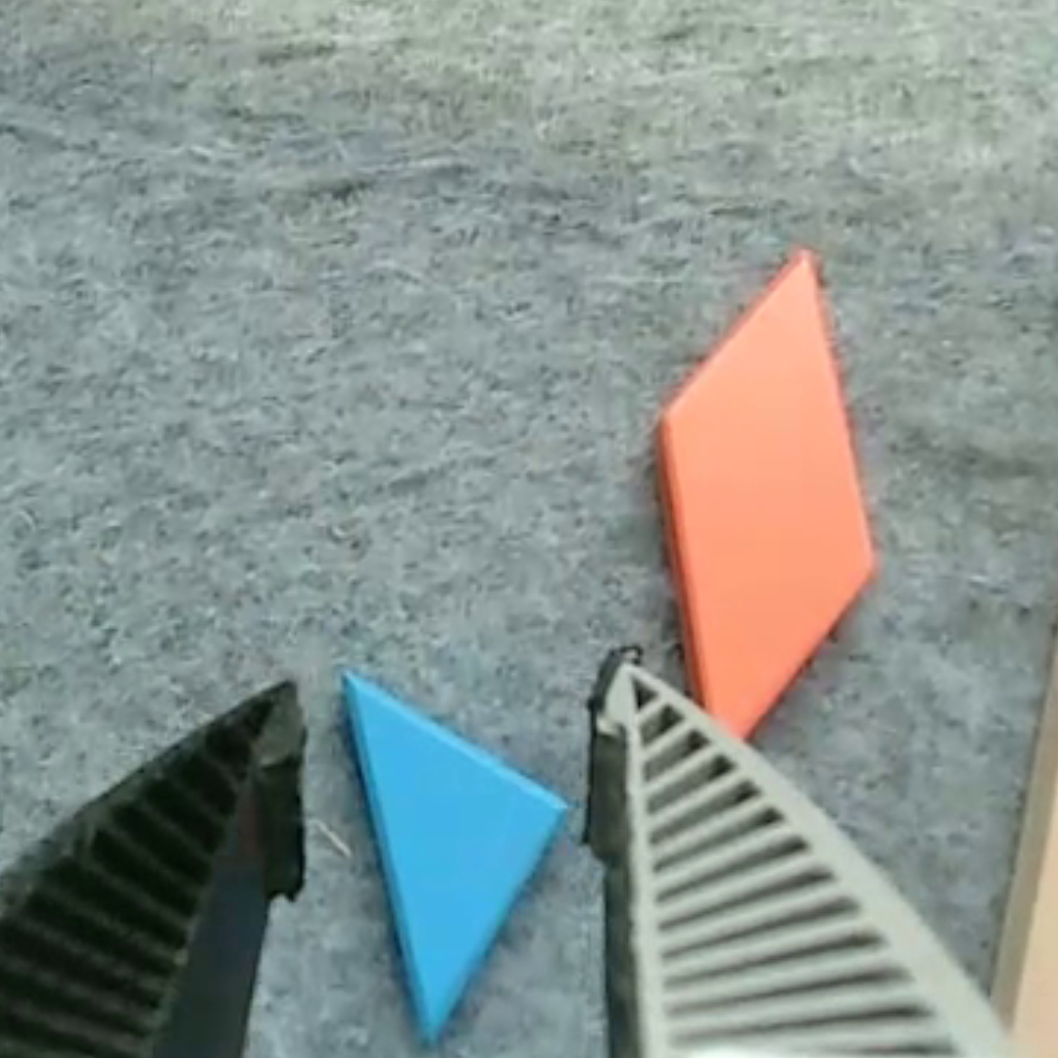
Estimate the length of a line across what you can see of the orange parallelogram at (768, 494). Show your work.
True span ≈ 2.7 cm
Edges: (662, 514), (859, 477)
Apparent span = √((859 - 662)² + (514 - 477)²) = 200 px
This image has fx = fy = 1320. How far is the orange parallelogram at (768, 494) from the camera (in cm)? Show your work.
Depth = focal length × true span / apparent span = 1320 × 2.7 / 200 = 17.8 cm
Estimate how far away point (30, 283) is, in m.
0.202
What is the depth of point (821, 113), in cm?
20.5
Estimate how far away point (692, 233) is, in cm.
20.0
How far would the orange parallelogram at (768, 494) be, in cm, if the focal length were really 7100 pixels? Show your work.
Depth = focal length × true span / apparent span = 7100 × 2.7 / 200 = 95.8 cm
